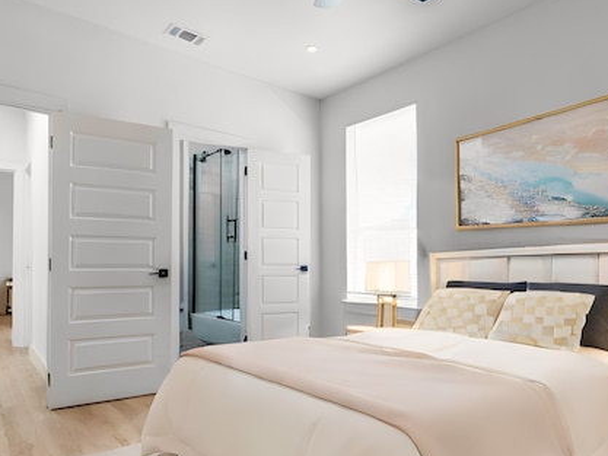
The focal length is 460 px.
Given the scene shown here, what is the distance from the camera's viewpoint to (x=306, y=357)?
83.5 inches

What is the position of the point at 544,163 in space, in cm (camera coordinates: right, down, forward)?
(168, -45, 313)

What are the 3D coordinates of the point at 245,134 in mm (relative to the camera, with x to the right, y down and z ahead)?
(-556, -912, 4746)

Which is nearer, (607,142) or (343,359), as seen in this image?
(343,359)

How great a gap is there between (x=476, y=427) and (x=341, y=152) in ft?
12.8

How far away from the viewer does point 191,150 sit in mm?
6924

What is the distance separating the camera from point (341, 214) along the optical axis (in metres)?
4.94

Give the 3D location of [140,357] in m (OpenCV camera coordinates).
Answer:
(-1.29, 1.05, 3.81)

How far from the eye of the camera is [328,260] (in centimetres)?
509

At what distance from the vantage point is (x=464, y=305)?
291cm

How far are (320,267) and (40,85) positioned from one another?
2.97 meters

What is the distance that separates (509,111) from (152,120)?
294cm

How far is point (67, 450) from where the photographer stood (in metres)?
2.63

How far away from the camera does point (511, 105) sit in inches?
134

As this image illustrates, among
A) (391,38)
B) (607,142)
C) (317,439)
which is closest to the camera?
(317,439)

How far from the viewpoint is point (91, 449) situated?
2643 mm

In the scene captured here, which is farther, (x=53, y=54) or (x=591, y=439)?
(x=53, y=54)

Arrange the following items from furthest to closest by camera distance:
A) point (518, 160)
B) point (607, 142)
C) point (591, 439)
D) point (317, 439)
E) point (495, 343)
point (518, 160)
point (607, 142)
point (495, 343)
point (591, 439)
point (317, 439)

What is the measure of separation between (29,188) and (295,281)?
11.5 ft

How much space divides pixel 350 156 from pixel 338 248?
0.98m

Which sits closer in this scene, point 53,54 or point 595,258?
point 595,258

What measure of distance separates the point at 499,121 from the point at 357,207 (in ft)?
5.72

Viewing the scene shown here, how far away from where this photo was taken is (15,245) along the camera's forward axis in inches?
242
